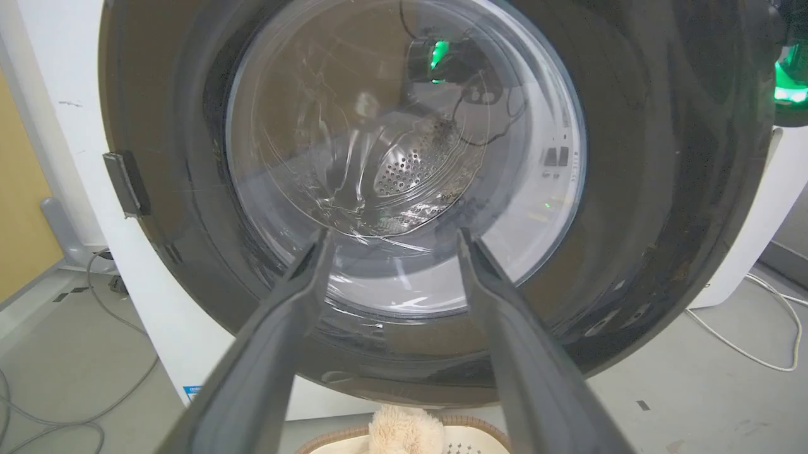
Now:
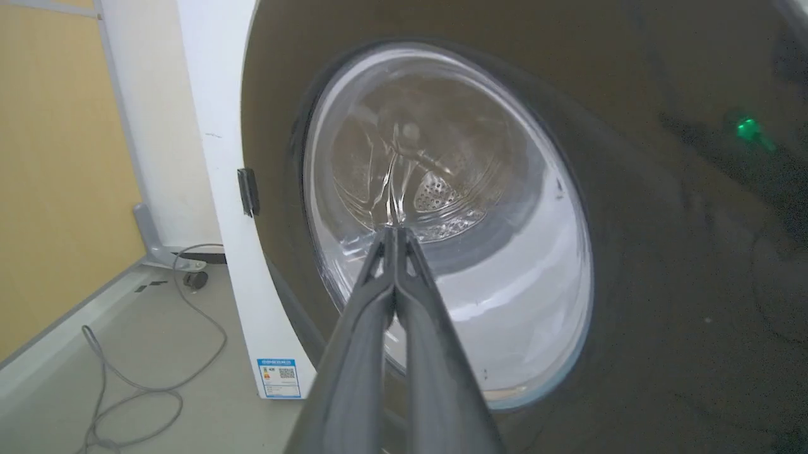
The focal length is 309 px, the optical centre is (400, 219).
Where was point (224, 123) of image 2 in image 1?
[82, 87]
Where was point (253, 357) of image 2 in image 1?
[178, 385]
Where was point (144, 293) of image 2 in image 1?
[63, 303]
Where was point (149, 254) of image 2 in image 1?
[68, 256]
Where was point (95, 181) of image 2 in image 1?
out of view
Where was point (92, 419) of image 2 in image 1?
out of view
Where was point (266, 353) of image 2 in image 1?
[193, 380]
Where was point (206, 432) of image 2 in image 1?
out of view
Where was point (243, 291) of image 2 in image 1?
[150, 310]
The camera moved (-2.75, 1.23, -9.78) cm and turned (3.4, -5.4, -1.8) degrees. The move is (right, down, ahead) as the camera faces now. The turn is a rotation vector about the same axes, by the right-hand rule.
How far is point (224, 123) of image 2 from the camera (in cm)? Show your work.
Match in image 1: (82, 87)
Lens distortion: too large to triangulate
Depth by eye ≈ 38.1 cm
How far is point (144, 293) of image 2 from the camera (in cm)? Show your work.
Match in image 1: (63, 303)
Lens distortion: too large to triangulate
Depth by eye ≈ 93.8 cm
